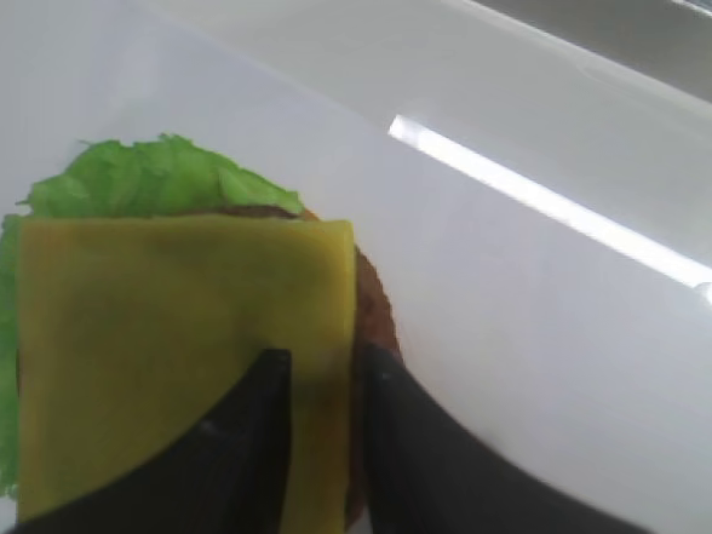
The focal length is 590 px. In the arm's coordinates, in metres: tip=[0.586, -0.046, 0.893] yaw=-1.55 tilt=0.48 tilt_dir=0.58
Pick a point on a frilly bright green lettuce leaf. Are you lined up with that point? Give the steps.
Frilly bright green lettuce leaf: at (167, 176)
Going straight down, the gripper lands at: (335, 428)
Error right in the picture ≈ -0.052 m
Error up in the picture ≈ 0.060 m
Picture right, in the arm's axes = (cos(yaw), sin(yaw)) = (cos(-1.55), sin(-1.55)) = (0.021, -1.000)
Picture up, in the arm's axes = (-sin(yaw), cos(yaw)) = (1.000, 0.021)
Move = error right × picture right + error up × picture up = -0.052 × (0.021, -1.000) + 0.060 × (1.000, 0.021) = (0.059, 0.053) m
Target = tip + move = (0.586, -0.046) + (0.059, 0.053) = (0.645, 0.007) m
Length of the move = √(0.059² + 0.053²) = 0.079 m
Lined up (within 0.02 m)? 0.079 ≥ 0.02, so no
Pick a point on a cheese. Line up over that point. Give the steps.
Cheese: at (145, 315)
Going straight down, the gripper lands at: (335, 428)
Error right in the picture ≈ -0.046 m
Error up in the picture ≈ 0.023 m
Picture right, in the arm's axes = (cos(yaw), sin(yaw)) = (cos(-1.55), sin(-1.55)) = (0.021, -1.000)
Picture up, in the arm's axes = (-sin(yaw), cos(yaw)) = (1.000, 0.021)
Move = error right × picture right + error up × picture up = -0.046 × (0.021, -1.000) + 0.023 × (1.000, 0.021) = (0.022, 0.046) m
Target = tip + move = (0.586, -0.046) + (0.022, 0.046) = (0.608, 0.000) m
Length of the move = √(0.022² + 0.046²) = 0.051 m
Lined up before moving (within 0.02 m)? 0.051 ≥ 0.02, so no
